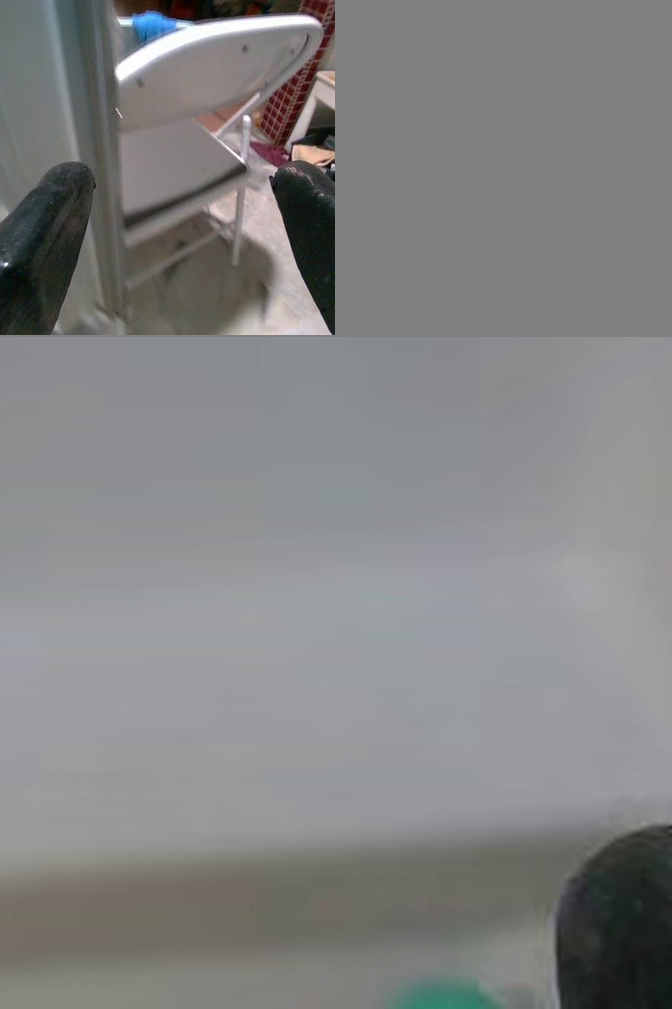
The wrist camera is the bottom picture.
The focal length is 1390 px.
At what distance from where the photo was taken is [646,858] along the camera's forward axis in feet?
0.34

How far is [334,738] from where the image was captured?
0.27 metres

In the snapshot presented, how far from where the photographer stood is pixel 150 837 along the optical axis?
0.26m

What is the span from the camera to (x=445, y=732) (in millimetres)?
274
